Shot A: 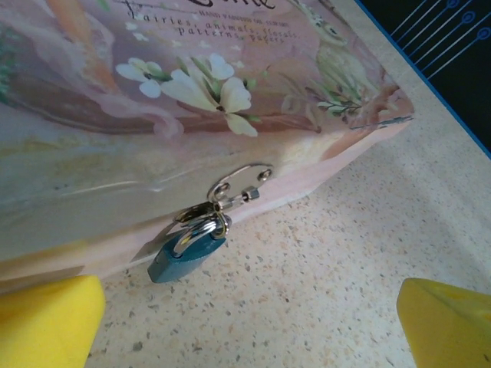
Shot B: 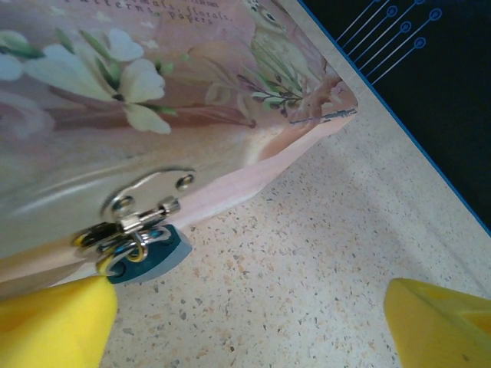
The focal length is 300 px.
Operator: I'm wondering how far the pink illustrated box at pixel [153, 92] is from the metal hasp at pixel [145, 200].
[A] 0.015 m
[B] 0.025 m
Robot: [B]
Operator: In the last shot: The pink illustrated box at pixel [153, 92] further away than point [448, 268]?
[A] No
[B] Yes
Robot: [A]
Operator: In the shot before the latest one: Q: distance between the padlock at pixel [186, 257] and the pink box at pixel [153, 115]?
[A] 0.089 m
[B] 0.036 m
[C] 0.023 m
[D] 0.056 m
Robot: [D]
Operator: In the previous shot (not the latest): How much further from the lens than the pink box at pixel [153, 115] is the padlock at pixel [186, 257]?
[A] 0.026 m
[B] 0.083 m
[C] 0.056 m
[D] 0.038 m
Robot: [D]
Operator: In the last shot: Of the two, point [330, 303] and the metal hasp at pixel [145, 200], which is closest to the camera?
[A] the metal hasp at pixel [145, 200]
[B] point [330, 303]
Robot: [A]
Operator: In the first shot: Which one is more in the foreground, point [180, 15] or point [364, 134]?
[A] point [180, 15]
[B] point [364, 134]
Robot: [A]
